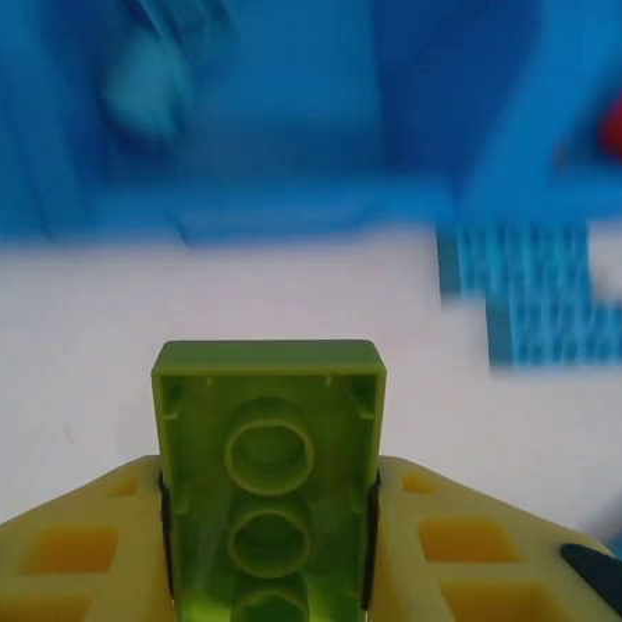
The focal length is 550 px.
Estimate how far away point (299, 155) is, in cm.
24.4
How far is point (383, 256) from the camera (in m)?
0.249
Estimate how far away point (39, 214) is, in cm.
16.1
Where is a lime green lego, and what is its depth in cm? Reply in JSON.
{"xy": [270, 423], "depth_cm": 7.7}
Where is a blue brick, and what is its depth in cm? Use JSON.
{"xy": [539, 330], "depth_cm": 23.7}
